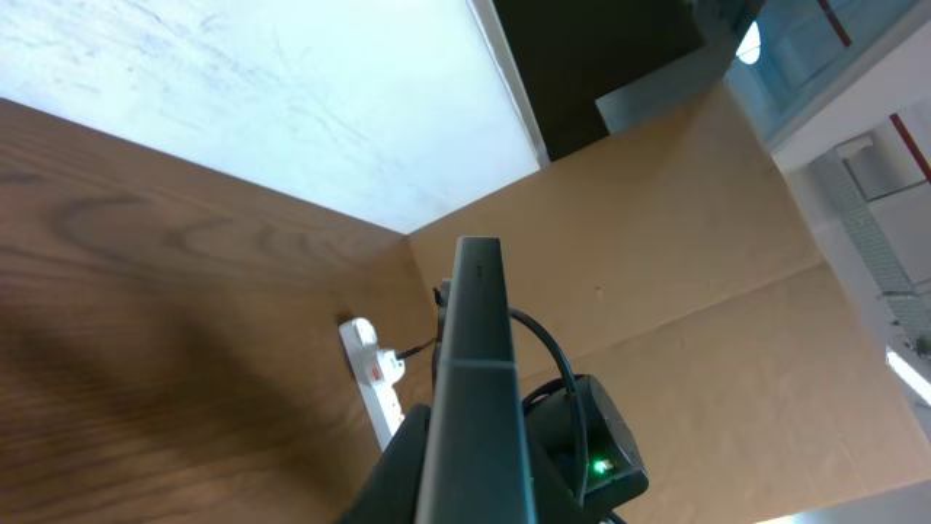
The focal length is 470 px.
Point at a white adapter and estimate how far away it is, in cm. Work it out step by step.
Location: (376, 364)
Edge pixels: (360, 387), (403, 371)
Size in pixels = √((403 - 360)² + (387 - 371)²) = 46 px
Physical size ≈ 6.5 cm
Depth = focal length · physical size / size in pixels = 470 · 6.5 / 46 = 66.4 cm
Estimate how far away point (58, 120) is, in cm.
40.0
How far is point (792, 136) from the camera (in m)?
2.21
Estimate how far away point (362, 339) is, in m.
0.68
